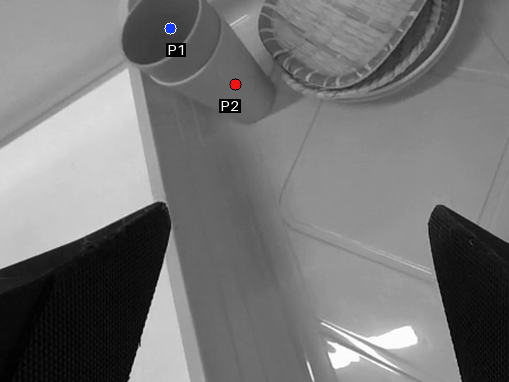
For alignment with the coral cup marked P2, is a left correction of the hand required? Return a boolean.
true
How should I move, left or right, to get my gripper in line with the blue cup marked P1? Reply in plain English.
Left, I think.
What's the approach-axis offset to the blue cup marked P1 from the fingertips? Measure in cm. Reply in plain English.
About 28.0cm, forward only.
